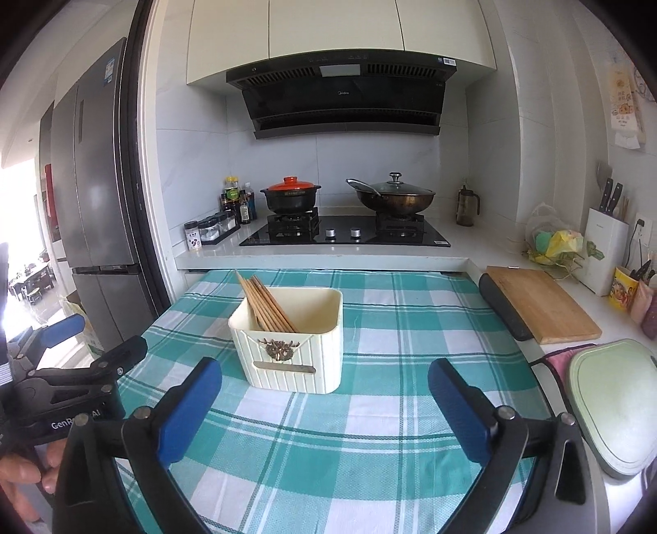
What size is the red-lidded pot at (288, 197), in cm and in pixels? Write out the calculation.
True span ≈ 19.8 cm
Edges: (266, 198), (316, 192)
Span in pixels = sqrt((316 - 266)^2 + (198 - 192)^2) = 50 px
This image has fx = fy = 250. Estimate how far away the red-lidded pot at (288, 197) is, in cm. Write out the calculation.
Depth = focal length * true span / span in pixels = 250 * 19.8 / 50 = 99.0 cm
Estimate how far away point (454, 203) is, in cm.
112.3
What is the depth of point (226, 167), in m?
1.147
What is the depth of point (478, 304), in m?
0.558
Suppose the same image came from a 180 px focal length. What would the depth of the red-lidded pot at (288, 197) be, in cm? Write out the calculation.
Depth = focal length * true span / span in pixels = 180 * 19.8 / 50 = 71.3 cm
